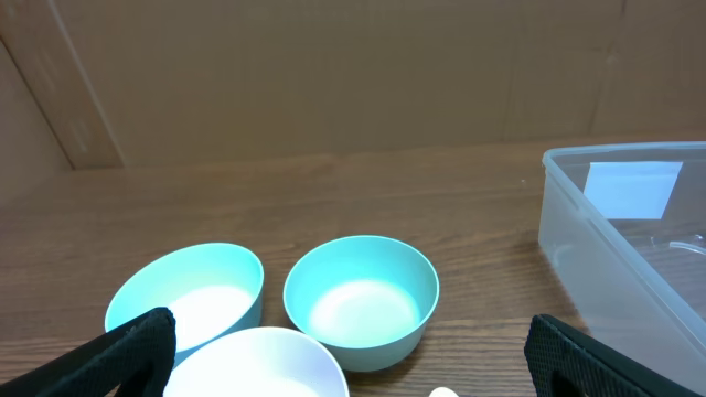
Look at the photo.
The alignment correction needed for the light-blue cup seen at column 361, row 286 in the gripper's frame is 6 mm to the right and 146 mm down.
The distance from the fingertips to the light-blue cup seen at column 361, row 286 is 242 mm.
